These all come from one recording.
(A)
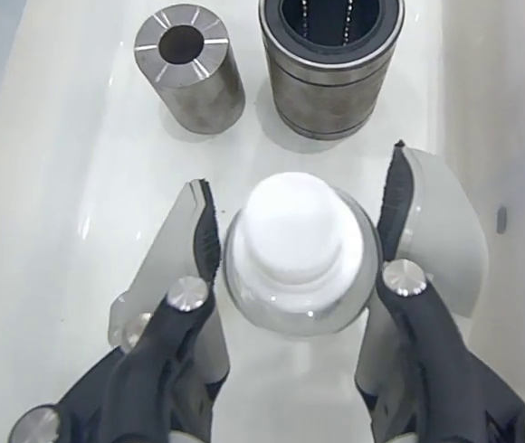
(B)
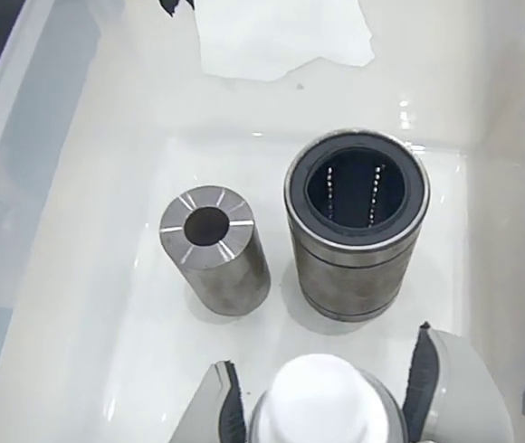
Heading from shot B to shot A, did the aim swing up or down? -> Down
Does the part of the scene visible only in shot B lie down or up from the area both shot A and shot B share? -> Up
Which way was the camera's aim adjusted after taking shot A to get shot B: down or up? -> Up
